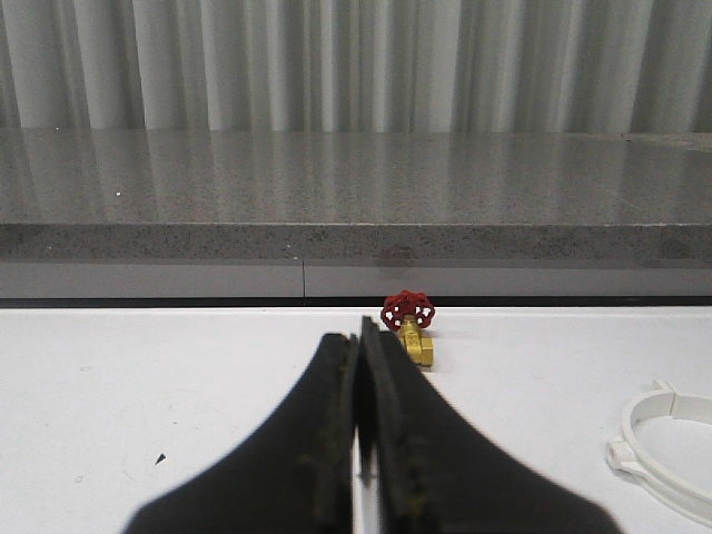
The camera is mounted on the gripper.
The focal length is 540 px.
the spot at (592, 263) distance from viewpoint - 57.6 centimetres
range the spot at (282, 444) to the spot at (579, 277) - 57.7 centimetres
the spot at (326, 365) depth - 10.5 centimetres
measured depth of the spot at (282, 444) - 7.5 centimetres
